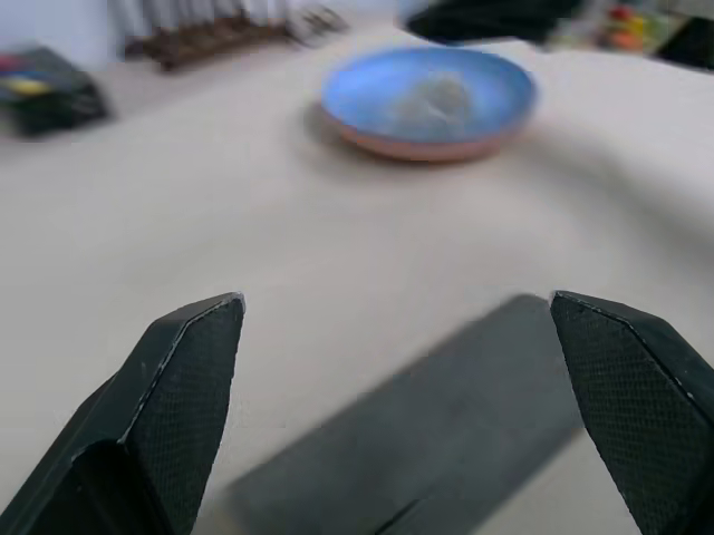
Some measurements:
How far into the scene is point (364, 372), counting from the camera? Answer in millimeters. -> 215
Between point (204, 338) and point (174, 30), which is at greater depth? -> point (174, 30)
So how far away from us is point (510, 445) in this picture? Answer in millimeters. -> 184
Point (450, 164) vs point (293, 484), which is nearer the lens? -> point (293, 484)
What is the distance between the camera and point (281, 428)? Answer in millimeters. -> 195
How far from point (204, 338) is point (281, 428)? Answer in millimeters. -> 130
